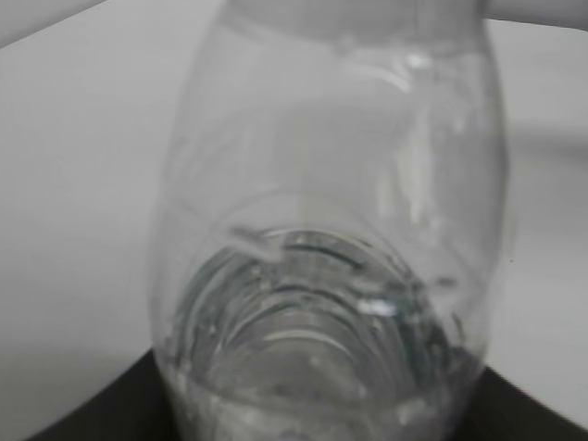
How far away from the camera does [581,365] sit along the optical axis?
20.0 centimetres

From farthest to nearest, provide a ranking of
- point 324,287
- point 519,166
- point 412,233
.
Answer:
point 519,166 > point 412,233 > point 324,287

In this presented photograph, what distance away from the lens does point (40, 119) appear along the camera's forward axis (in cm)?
33.7

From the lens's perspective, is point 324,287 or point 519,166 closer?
point 324,287

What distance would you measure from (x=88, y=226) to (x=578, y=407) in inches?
9.78

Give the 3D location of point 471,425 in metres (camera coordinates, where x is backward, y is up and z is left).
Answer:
(-0.072, -0.032, -0.028)

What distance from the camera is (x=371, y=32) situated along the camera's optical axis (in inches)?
18.37

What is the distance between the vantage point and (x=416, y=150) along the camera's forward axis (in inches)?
13.04

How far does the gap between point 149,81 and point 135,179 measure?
143 millimetres

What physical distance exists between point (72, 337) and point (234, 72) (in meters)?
0.27

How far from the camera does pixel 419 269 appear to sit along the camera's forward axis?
245mm

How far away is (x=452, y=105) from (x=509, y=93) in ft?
0.21

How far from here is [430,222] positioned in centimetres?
27.4

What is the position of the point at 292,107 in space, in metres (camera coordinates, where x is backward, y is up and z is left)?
(-0.359, 0.089, 0.001)

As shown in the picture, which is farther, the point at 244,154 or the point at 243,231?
the point at 244,154

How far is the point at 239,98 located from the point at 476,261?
8.58 inches

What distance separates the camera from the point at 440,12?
51.5 centimetres

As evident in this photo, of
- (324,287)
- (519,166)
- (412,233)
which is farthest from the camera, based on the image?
(519,166)

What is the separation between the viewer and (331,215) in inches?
10.53

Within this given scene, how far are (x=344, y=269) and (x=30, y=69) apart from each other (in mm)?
348

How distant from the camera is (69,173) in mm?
291

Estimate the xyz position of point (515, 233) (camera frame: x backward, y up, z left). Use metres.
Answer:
(-0.264, -0.008, -0.127)

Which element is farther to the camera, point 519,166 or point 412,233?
point 519,166
